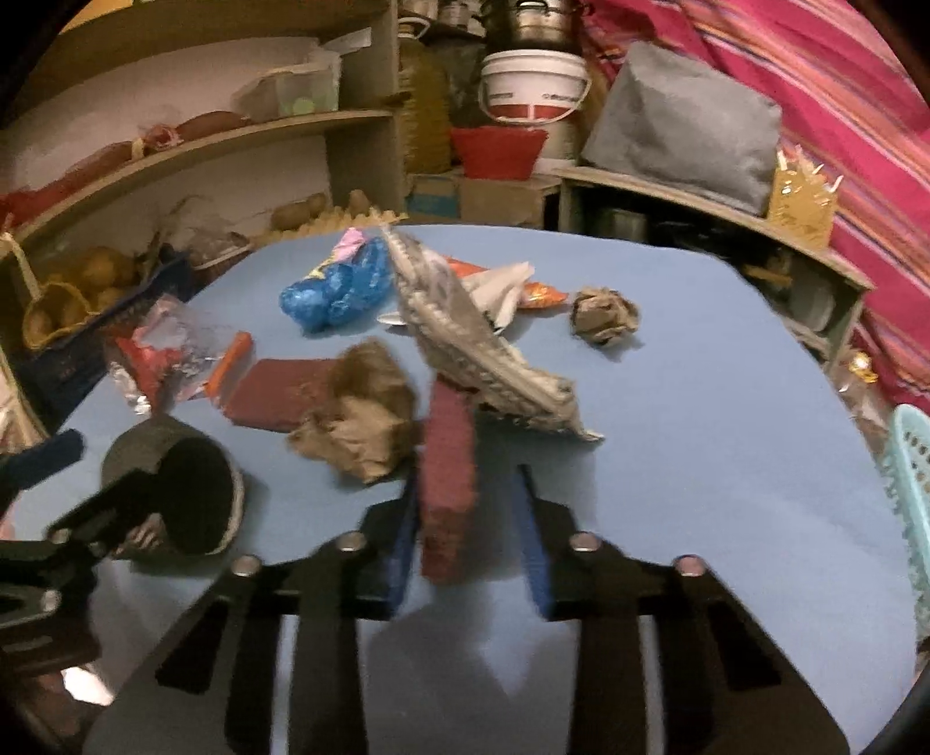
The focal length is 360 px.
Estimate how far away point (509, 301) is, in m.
0.24
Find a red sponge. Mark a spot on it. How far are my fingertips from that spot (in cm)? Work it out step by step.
Where the fingertips would meet: at (469, 479), depth ≈ 12.9 cm
Red sponge: at (448, 465), depth ≈ 9.4 cm
Forward = object depth − fingertip depth = 9.4 − 12.9 = -3.5 cm
Right of the fingertips ≈ -0.6 cm
Down from the fingertips ≈ -1.4 cm
Total distance = √(forward² + right² + down²) = √((-3.5)² + (-0.6)² + (-1.4)²) = 3.8 cm
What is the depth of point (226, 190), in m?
0.59
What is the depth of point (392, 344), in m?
0.25
